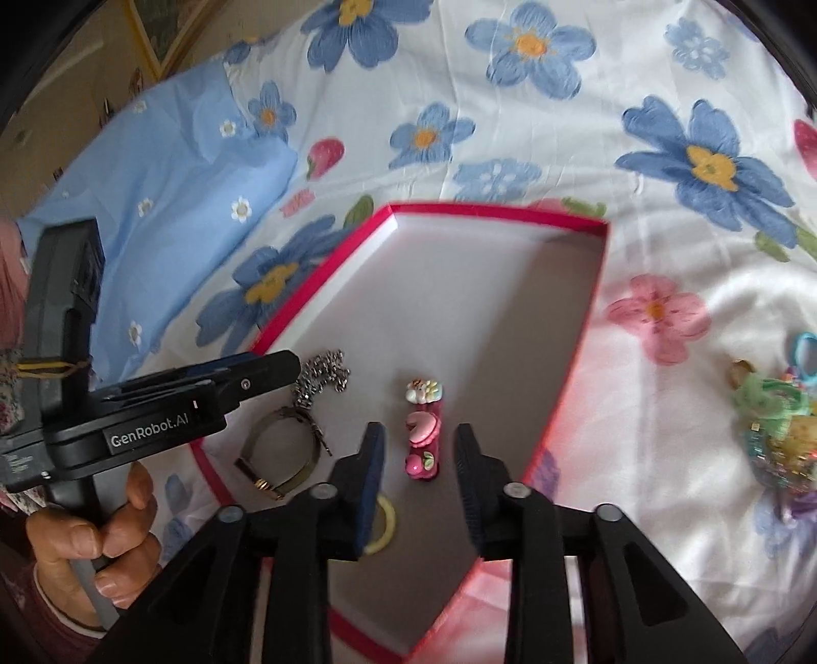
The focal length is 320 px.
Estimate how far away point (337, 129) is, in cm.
48.2
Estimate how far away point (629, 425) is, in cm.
13.4
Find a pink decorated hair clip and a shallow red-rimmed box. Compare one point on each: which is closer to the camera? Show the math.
Pink decorated hair clip: at (424, 423), depth ≈ 15.9 cm
Shallow red-rimmed box: at (495, 286), depth ≈ 21.4 cm
Depths: 15.9 < 21.4
Answer: pink decorated hair clip
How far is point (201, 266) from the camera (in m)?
0.482
